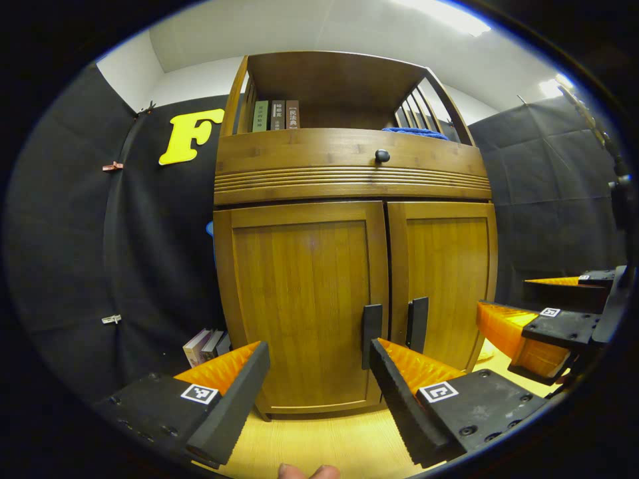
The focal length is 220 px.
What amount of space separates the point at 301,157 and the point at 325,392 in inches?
21.47

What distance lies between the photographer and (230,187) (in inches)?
12.97

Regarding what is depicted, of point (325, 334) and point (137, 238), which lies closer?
point (325, 334)

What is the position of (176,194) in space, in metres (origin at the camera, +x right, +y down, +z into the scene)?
(-0.570, -0.208, 0.697)

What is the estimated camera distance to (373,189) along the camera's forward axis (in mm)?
354

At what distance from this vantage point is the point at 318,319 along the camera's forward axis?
1.148ft

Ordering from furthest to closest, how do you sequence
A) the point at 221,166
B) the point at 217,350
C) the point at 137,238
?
the point at 137,238
the point at 217,350
the point at 221,166

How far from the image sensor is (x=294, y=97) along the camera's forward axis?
638 mm

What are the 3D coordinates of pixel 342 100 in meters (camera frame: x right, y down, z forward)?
(0.093, -0.627, 0.675)

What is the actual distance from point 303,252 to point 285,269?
0.143 ft

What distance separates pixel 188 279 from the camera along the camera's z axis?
70.2cm

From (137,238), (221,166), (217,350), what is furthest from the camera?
(137,238)

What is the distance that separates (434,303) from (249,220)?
39.3 centimetres

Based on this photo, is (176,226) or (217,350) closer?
(217,350)

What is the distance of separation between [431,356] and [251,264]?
45.2 centimetres

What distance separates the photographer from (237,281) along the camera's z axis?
331 mm

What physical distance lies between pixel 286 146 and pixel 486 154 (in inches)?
52.49

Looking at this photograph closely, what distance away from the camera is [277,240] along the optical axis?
34.5cm

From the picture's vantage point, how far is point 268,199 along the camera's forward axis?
33.7 cm

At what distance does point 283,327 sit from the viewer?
0.343 meters

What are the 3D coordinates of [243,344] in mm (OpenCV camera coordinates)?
(-138, 219, 329)

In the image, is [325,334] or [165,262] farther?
[165,262]

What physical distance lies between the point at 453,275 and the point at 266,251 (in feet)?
1.229
